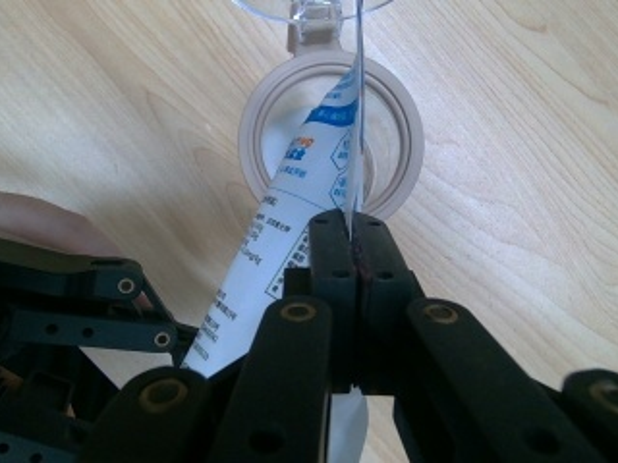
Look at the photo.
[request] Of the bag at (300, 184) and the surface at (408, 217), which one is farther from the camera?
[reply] the surface at (408, 217)
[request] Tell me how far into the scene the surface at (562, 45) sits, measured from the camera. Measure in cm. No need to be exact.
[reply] 28 cm
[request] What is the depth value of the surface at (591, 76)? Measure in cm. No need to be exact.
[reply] 28 cm
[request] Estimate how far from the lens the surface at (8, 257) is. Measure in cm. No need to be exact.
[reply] 10 cm
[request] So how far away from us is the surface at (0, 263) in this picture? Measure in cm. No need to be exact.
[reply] 10 cm
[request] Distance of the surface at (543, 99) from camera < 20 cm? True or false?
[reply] false
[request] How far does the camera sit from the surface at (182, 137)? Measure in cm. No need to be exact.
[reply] 26 cm
